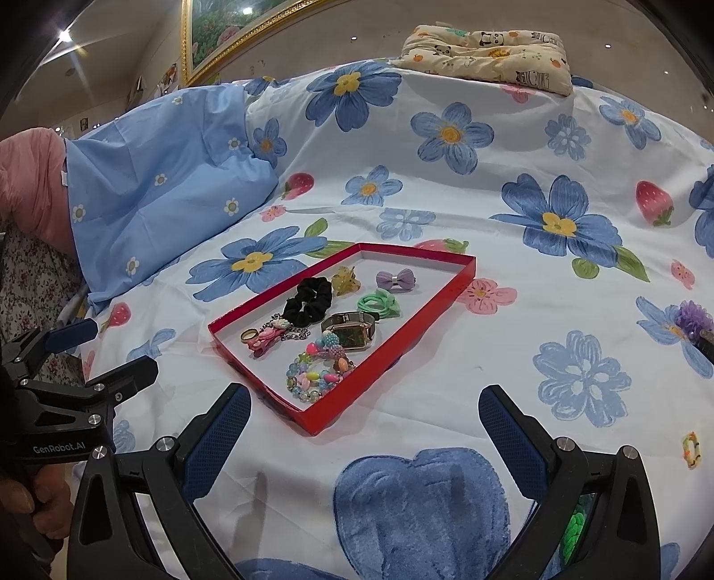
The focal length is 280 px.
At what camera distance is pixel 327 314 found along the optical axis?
0.333 metres

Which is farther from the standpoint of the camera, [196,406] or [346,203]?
[346,203]

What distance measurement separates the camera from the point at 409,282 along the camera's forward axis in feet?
1.120

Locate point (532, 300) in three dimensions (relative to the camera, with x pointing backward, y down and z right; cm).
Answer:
(-27.8, -0.7, 19.8)

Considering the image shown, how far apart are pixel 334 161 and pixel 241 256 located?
35.0 cm

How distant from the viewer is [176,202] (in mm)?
573

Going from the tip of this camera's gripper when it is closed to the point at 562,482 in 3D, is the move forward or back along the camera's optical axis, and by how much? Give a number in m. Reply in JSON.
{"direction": "back", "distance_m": 0.084}

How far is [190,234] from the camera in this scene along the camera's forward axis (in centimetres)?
58.7

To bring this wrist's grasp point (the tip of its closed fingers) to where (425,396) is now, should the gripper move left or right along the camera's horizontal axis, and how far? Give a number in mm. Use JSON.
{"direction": "right", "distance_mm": 47}

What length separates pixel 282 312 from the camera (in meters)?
0.347

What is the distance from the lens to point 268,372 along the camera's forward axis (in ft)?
0.836

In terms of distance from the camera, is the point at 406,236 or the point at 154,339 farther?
the point at 406,236

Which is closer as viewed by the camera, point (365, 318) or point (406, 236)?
point (365, 318)

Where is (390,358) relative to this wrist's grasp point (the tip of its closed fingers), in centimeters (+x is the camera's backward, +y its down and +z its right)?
(-10.0, 0.7, 2.3)

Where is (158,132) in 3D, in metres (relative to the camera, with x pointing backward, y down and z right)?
(-0.557, -0.552, -0.646)

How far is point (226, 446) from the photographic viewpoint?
0.084 m

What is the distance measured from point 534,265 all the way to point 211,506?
44.4cm

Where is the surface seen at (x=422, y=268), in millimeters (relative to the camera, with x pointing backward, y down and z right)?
(-392, -56, 87)

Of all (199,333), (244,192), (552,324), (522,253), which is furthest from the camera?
(244,192)

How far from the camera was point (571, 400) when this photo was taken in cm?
16.7

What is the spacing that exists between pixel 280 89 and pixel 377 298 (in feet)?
2.723

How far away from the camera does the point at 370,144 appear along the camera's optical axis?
0.581 meters

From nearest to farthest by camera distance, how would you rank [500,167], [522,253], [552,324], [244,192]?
[552,324] → [522,253] → [500,167] → [244,192]

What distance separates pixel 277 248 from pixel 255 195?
0.313 m

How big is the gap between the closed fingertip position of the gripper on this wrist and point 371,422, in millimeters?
73

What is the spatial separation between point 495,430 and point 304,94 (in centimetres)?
84.1

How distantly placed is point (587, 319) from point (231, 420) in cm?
33.4
